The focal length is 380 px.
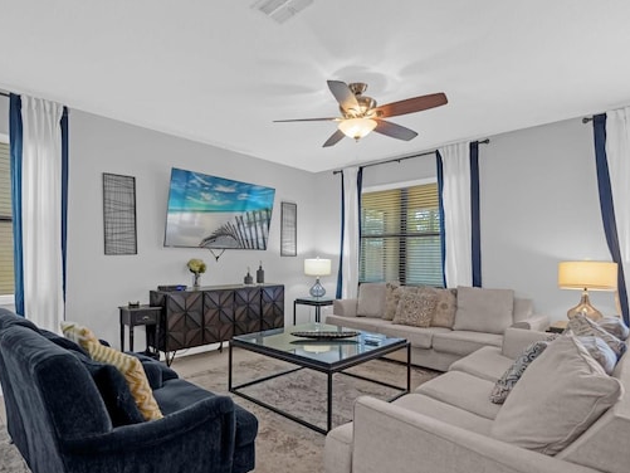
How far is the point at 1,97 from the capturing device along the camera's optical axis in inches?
129

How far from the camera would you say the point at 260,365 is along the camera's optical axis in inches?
164

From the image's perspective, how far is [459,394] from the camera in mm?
2280

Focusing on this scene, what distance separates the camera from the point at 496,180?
4.80 meters

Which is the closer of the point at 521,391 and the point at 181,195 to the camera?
the point at 521,391

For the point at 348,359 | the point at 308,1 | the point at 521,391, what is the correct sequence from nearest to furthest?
the point at 521,391 → the point at 308,1 → the point at 348,359

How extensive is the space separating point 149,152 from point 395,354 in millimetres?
3698

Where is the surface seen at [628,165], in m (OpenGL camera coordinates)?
(2.97, 0.67, -3.92)

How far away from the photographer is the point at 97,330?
12.6ft

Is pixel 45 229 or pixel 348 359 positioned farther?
pixel 45 229

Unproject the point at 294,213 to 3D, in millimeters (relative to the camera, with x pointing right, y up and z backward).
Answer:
(-348, 380, -6306)

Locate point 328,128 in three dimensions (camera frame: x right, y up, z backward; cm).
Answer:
(14, 123, -443)

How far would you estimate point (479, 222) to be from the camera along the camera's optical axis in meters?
4.89

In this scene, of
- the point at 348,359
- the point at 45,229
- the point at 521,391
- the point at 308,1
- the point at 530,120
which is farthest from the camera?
the point at 530,120

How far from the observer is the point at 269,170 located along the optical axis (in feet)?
19.2

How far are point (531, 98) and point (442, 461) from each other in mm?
3456

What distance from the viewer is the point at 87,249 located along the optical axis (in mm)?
3805

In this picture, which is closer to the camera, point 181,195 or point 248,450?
point 248,450

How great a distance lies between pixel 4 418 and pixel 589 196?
224 inches

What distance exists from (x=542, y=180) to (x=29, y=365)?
4909 mm

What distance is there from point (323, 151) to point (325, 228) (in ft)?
5.22

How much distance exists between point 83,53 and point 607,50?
12.2ft

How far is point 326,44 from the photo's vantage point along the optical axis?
2.64 metres
